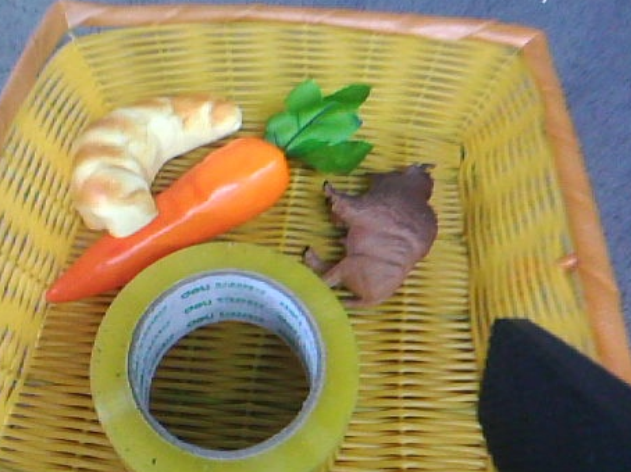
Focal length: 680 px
### Does reaching the croissant mean moving the hand left or right?
Left.

### how far is the orange carrot off the gripper centerline, left or right?
Left by 1.3 in.

### How much more forward travel do the fingers need to be level with the croissant?
9.4 in.

